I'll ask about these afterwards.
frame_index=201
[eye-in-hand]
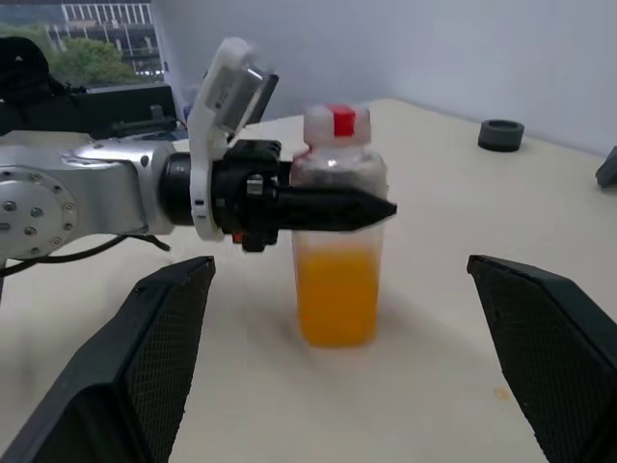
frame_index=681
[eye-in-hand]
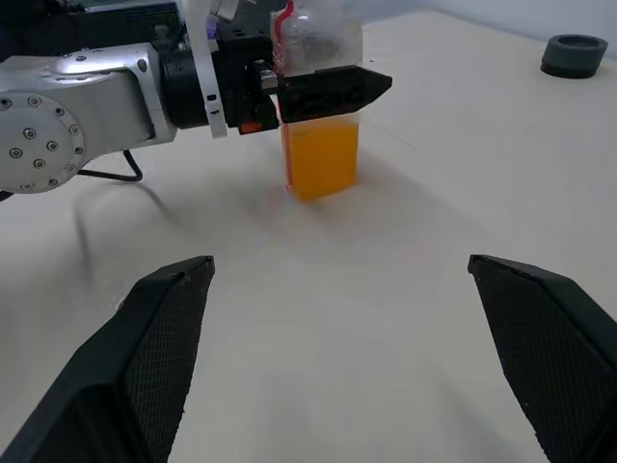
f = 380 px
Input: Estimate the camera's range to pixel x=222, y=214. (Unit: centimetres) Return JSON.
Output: {"result_cm": 31.0}
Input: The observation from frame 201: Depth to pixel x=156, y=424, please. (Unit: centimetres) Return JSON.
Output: {"result_cm": 6.5}
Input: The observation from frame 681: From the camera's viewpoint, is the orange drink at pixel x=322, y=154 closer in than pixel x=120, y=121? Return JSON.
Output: {"result": false}
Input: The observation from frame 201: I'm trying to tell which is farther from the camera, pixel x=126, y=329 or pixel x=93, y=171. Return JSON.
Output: {"result": "pixel x=93, y=171"}
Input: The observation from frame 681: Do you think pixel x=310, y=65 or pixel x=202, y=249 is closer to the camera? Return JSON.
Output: {"result": "pixel x=310, y=65"}
